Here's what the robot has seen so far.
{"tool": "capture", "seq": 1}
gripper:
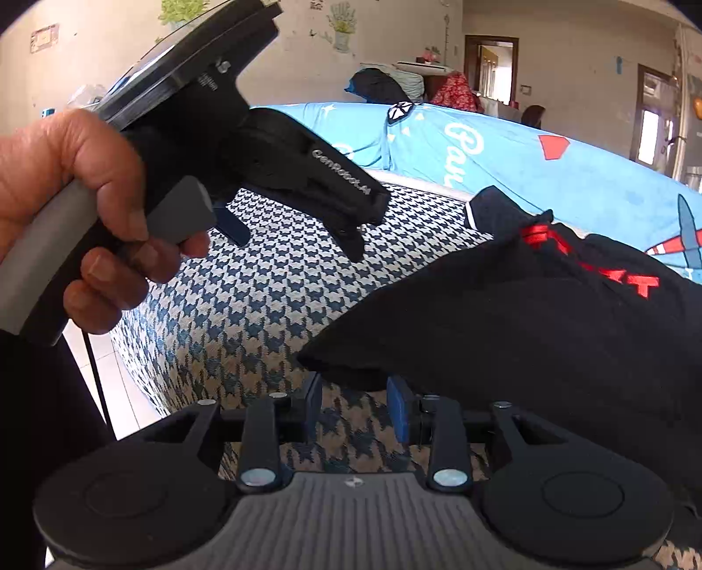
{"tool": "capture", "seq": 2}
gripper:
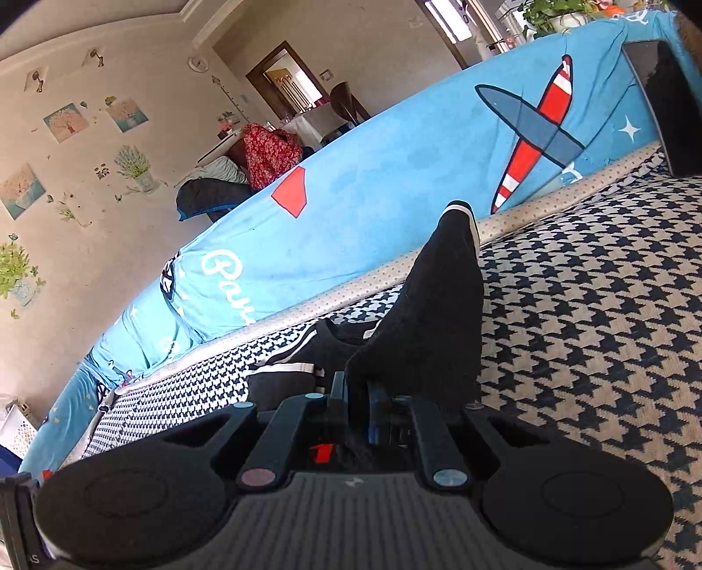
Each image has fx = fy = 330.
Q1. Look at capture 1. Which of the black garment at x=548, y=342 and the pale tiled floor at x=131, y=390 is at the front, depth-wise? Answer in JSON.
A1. {"result": "black garment"}

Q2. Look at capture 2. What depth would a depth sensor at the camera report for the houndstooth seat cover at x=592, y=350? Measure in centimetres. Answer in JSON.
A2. {"result_cm": 16.7}

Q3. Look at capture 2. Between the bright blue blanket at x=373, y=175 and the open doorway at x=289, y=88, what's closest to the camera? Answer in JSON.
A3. {"result": "bright blue blanket"}

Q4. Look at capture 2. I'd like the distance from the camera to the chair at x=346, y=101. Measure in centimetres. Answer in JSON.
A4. {"result_cm": 215.8}

